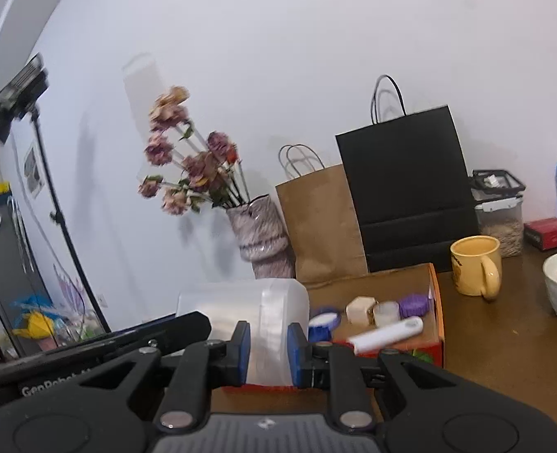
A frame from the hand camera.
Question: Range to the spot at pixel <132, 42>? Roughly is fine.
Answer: It's 36 inches away.

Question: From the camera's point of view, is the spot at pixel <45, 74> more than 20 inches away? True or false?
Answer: True

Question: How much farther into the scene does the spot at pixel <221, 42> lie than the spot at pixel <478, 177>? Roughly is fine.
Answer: The spot at pixel <221, 42> sits 10 inches further back.

